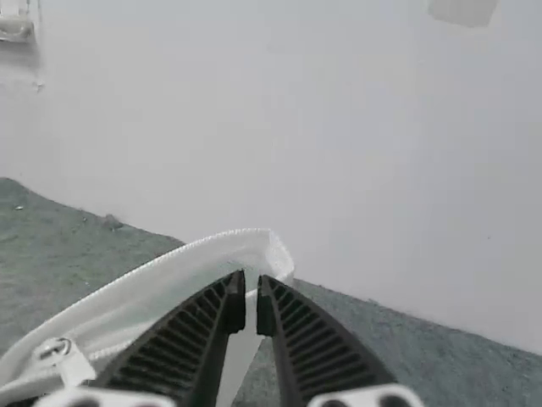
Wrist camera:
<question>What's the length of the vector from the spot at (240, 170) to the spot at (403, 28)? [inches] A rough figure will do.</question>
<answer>The distance is about 9 in.</answer>
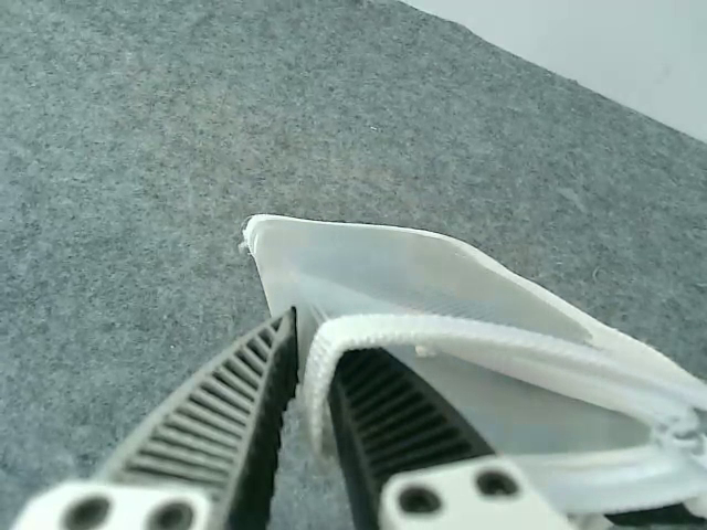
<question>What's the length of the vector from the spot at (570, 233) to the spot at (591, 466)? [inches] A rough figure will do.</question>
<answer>The distance is about 9 in.</answer>
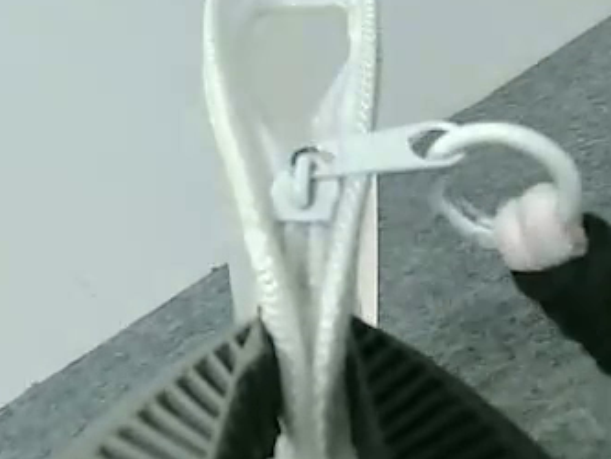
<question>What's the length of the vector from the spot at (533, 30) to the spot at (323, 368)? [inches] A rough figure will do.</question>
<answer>The distance is about 17 in.</answer>
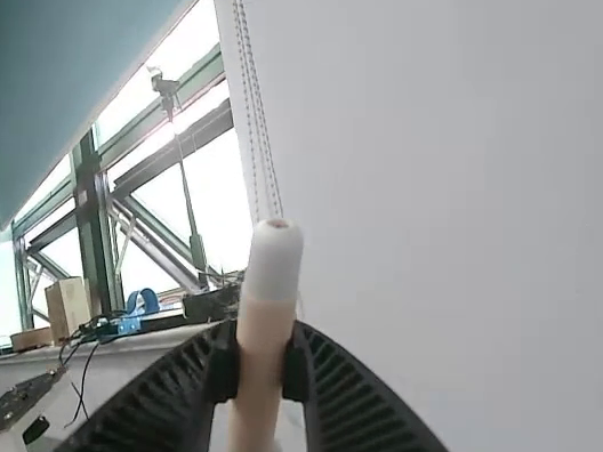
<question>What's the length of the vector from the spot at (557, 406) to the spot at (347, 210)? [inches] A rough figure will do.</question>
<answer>The distance is about 12 in.</answer>
